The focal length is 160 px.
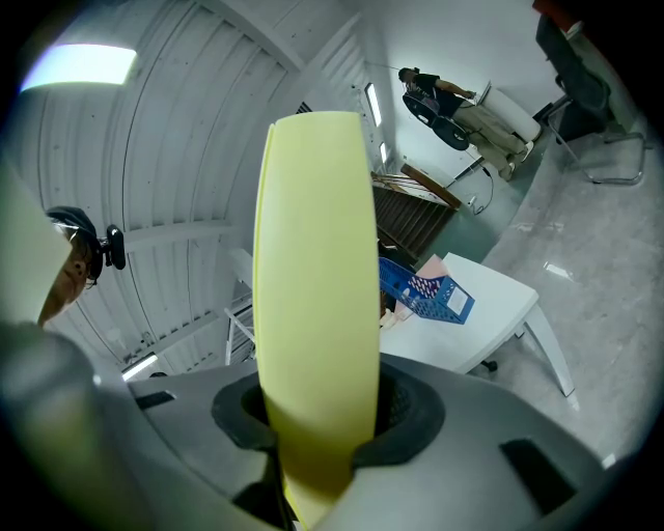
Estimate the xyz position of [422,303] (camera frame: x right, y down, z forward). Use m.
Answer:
(0.289, 0.111, 0.456)

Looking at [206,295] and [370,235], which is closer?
[370,235]

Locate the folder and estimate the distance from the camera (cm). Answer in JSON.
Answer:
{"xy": [317, 290], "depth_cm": 5.9}

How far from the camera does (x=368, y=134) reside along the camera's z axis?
3.061 meters

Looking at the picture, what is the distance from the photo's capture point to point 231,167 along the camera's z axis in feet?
4.554

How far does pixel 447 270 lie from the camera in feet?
2.044

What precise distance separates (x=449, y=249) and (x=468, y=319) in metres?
2.179

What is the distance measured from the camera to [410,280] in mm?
578

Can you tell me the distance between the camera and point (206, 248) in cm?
175.5

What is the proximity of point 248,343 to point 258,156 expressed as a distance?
2756 mm

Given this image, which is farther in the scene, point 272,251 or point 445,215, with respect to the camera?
point 445,215

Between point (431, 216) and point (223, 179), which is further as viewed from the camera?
point (431, 216)

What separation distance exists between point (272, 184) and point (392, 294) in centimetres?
61.2

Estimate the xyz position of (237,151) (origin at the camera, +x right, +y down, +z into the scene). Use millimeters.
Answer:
(-1032, -1265, 1308)

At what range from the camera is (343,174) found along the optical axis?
6.1 cm

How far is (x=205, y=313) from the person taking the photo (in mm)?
2384

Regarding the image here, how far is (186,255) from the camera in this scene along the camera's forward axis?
151.1 centimetres

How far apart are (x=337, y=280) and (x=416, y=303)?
530 millimetres
